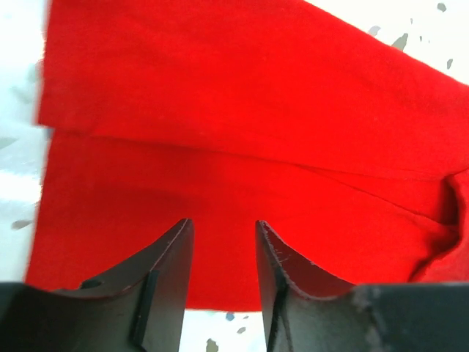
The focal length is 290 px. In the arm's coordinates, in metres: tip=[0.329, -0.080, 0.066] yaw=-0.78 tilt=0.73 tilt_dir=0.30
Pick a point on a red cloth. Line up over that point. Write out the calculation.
Red cloth: pixel (227, 114)
Where the gripper would land: (196, 198)
Gap right in the picture ~ 0.022 m
Gap up in the picture ~ 0.057 m
Picture right, in the arm's axes = (cos(yaw), sin(yaw)) = (cos(-0.78), sin(-0.78)) = (0.711, -0.703)
Picture up, in the arm's axes = (-sin(yaw), cos(yaw)) = (0.703, 0.711)
Move = gap right * picture right + gap up * picture up = 0.022 * (0.711, -0.703) + 0.057 * (0.703, 0.711) = (0.056, 0.025) m
New position = tip + move = (0.329, -0.080) + (0.056, 0.025) = (0.385, -0.055) m
Distance to move = sqrt(0.056**2 + 0.025**2) = 0.061 m
Lined up before moving (within 0.02 m)? 0.061 >= 0.02, so no
